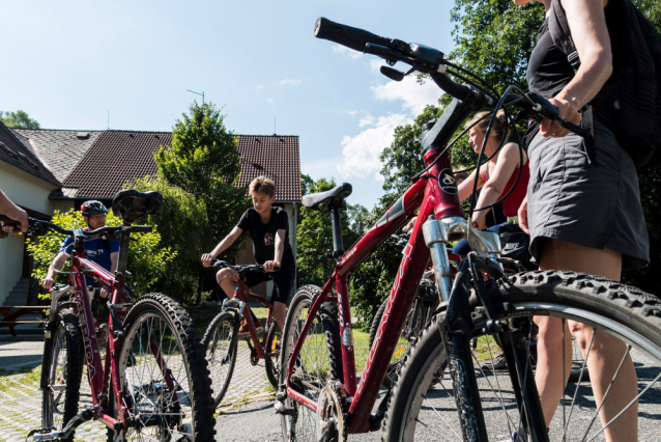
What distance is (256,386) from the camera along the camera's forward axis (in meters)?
5.48

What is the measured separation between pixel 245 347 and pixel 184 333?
10.7ft

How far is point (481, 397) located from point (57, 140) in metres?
33.7

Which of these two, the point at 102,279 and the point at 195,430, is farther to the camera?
the point at 102,279

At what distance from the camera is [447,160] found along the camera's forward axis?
1659 millimetres

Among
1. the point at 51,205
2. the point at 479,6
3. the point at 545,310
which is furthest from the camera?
the point at 51,205

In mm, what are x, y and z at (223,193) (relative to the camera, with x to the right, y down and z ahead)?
(-4971, -1273, 22125)

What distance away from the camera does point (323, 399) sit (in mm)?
2262

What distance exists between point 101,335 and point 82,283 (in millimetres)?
358

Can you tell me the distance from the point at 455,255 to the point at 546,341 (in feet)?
1.60

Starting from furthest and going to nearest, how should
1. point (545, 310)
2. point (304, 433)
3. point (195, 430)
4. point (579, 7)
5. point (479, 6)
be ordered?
1. point (479, 6)
2. point (304, 433)
3. point (195, 430)
4. point (579, 7)
5. point (545, 310)

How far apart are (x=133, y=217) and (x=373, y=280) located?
7680 millimetres

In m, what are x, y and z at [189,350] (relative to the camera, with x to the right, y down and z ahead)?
(-0.61, 0.55, 2.04)

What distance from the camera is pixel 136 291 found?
37.9ft

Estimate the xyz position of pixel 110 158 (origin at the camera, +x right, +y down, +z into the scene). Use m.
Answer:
(-13.23, -3.77, 28.69)

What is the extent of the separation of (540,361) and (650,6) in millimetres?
18756

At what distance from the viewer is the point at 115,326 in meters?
2.63

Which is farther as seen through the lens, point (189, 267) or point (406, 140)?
point (406, 140)

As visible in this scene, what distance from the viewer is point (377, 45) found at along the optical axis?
132 centimetres

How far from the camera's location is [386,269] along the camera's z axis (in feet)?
31.6

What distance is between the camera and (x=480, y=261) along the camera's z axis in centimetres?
130

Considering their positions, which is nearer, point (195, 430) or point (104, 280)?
point (195, 430)

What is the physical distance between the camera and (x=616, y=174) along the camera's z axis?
1.59 metres
